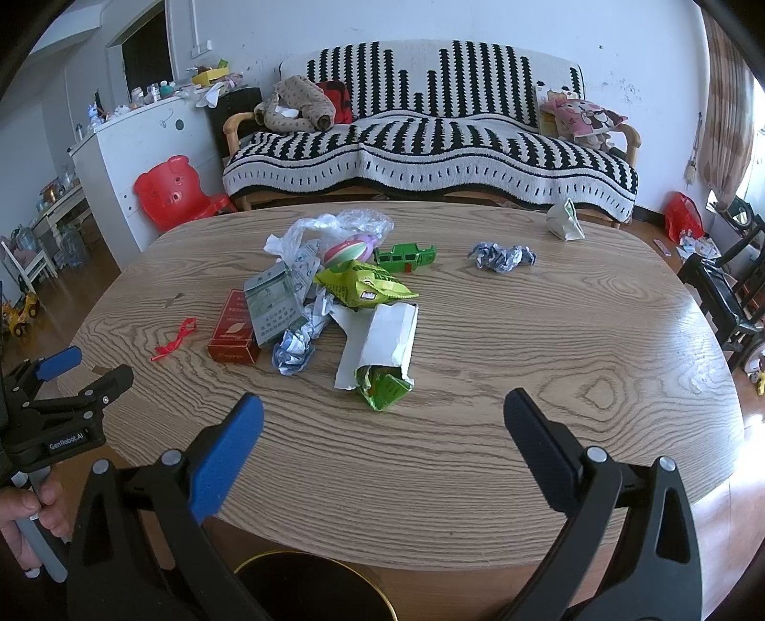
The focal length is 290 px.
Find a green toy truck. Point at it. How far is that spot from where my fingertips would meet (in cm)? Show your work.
Where the fingertips would meet: at (386, 393), depth: about 12.9 cm
Green toy truck: at (404, 258), depth: about 35.4 cm
Ahead = object depth - fingertip depth = 35.4 - 12.9 = 22.5 cm
Right of the fingertips: about 2.3 cm
Down from the fingertips: about -10.2 cm
Total distance = sqrt(ahead^2 + right^2 + down^2) = sqrt(22.5^2 + 2.3^2 + (-10.2)^2) = 24.8 cm
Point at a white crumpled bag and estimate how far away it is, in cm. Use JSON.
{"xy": [564, 219], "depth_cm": 38.3}
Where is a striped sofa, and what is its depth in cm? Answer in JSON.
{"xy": [430, 144], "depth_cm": 84.9}
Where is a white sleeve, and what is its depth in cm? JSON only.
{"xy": [382, 344], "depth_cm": 24.8}
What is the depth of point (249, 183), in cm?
101.6
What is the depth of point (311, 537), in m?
0.166
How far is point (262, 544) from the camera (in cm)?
15.9
